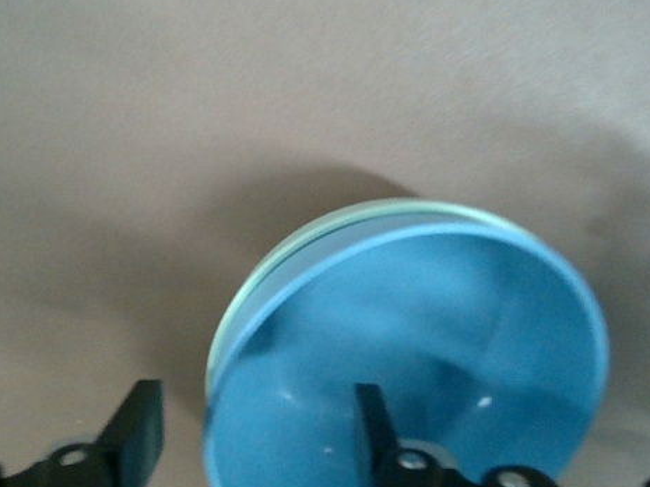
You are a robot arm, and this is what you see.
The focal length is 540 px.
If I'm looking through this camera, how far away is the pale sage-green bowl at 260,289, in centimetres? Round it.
I'd estimate 15 centimetres.
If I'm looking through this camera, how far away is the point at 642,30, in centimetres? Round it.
I'd estimate 21 centimetres.
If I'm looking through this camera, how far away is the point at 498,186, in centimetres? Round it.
I'd estimate 22 centimetres.
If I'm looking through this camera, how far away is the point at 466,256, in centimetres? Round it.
I'd estimate 19 centimetres.
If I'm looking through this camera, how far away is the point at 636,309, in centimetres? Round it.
I'd estimate 25 centimetres.
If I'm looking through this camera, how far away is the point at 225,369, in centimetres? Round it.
I'd estimate 14 centimetres.
